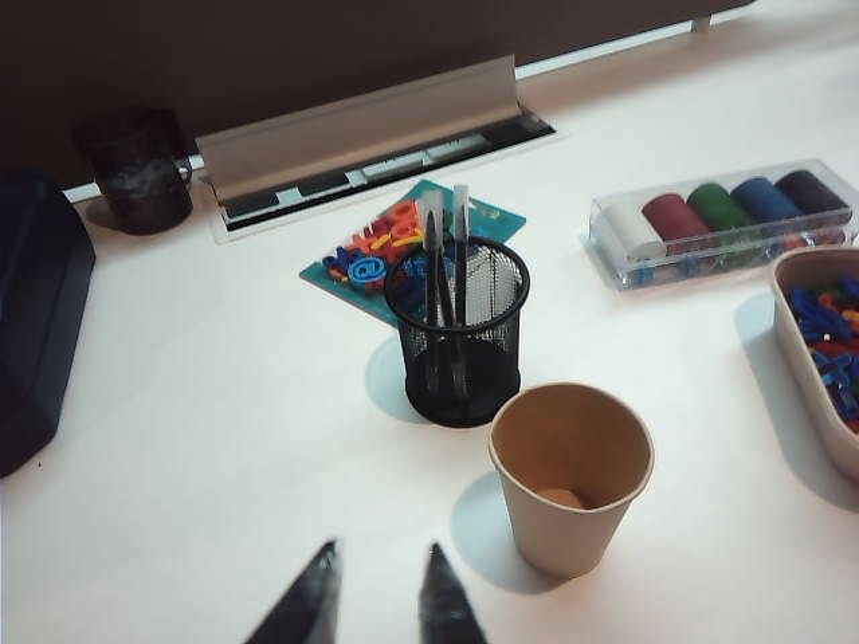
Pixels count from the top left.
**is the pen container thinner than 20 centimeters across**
Yep

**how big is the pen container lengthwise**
About 12.3 centimeters

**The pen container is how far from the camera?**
About 34.9 centimeters

